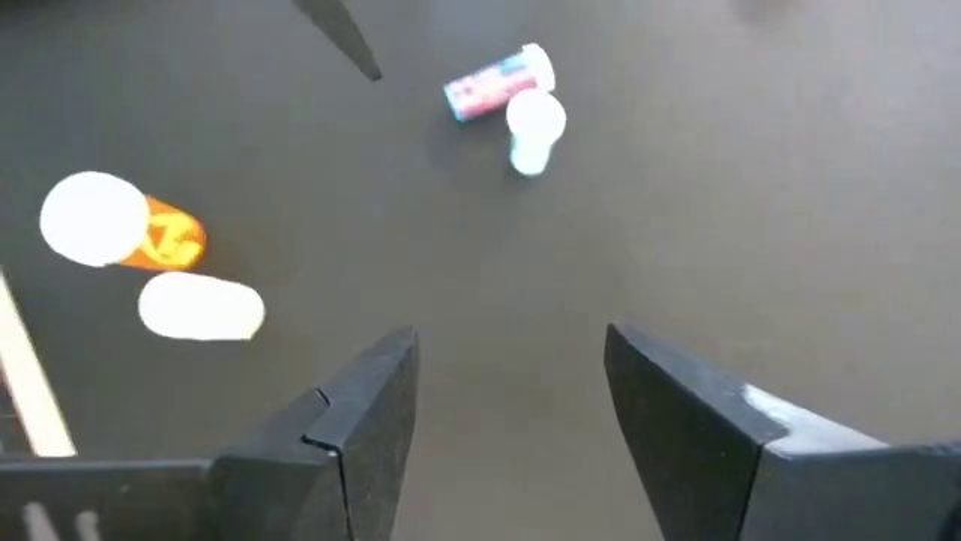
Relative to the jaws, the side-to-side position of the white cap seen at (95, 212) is 20.1 centimeters to the left.
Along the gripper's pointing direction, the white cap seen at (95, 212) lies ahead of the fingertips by 13.9 centimeters.
